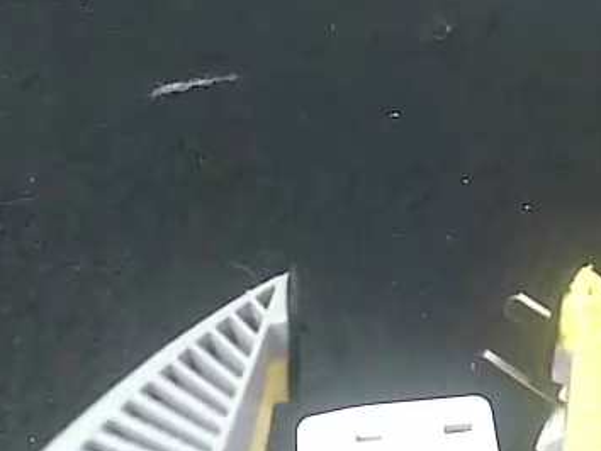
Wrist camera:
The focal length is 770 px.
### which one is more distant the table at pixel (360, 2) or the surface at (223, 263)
The table at pixel (360, 2)

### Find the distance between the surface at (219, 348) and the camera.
10.7 centimeters

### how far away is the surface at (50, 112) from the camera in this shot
31.3 centimeters

